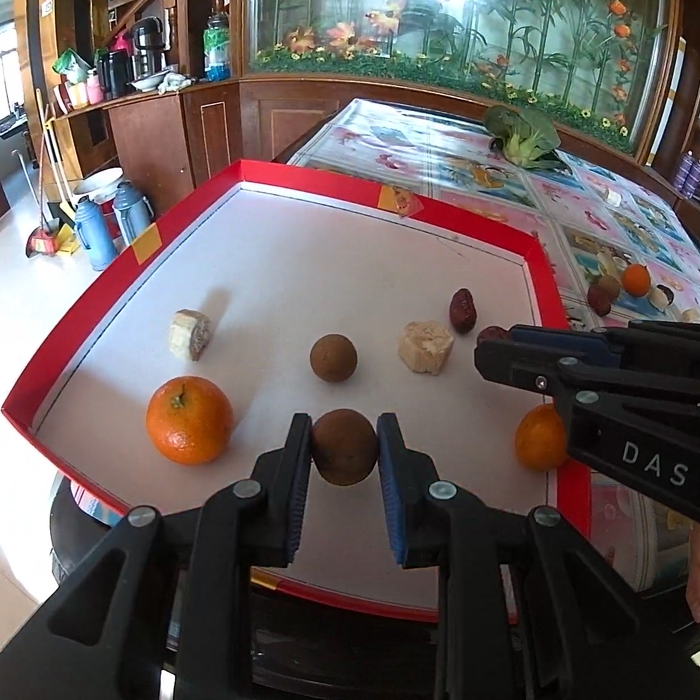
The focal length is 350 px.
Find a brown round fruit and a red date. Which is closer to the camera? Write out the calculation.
Brown round fruit: at (333, 357), depth: about 14.8 cm
Red date: at (462, 309), depth: about 18.8 cm
Compare the depths: 14.8 < 18.8
Closer to the camera: brown round fruit
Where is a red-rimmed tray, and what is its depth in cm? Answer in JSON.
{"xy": [323, 178], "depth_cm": 25.8}
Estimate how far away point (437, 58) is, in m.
0.98
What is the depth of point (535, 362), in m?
0.12
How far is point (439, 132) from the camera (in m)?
0.50
